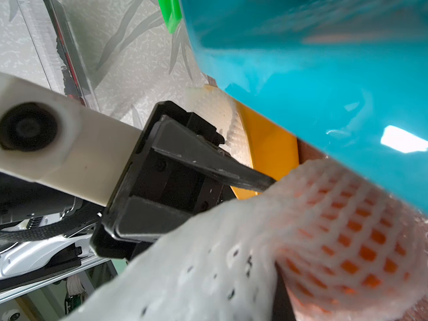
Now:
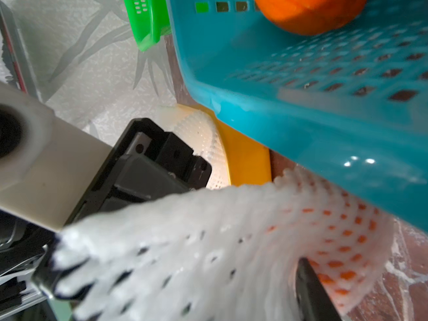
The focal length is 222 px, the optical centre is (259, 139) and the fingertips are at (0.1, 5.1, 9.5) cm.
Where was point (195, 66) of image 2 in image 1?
[202, 30]
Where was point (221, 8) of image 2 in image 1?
out of view
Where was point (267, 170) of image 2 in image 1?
[294, 156]
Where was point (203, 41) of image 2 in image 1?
[210, 3]
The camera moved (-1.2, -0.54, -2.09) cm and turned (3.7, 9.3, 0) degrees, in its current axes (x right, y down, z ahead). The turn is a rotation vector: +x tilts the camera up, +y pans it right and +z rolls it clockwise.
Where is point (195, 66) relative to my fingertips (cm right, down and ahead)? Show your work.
In image 1: (202, 30)
Lens distortion: small
Without the rotation = (202, 30) rotated by (-3.7, -9.3, 0) degrees = (164, 42)
Shift in x = 164 - 195 = -31 px
Pixels from centre = 164 - 259 = -95 px
Depth = (focal length · move right - pixels from centre · move ahead) / shift = (222 · (-1.2) - (-95) · (-2.09)) / (-31) = (-266.4 - 198.55) / (-31) = -464.95 / (-31) = 15.0 cm
Right of the camera ≈ -4.3 cm
Down from the camera ≈ -4.6 cm
Offset = (right, down, depth) - fingertips = (-4.3, -4.6, 15.0) - (0.1, 5.1, 9.5) = (-4.4, -9.7, 5.5) cm
Between the fingers? no
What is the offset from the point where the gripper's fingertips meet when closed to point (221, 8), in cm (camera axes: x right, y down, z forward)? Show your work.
In image 1: out of view, so can't triangulate
Depth by eye ≈ 15.2 cm
Right of the camera ≈ -2.6 cm
Down from the camera ≈ -8.4 cm
Offset = (right, down, depth) - fingertips = (-2.6, -8.4, 15.2) - (0.1, 5.1, 9.5) = (-2.7, -13.5, 5.7) cm
Between the fingers? no
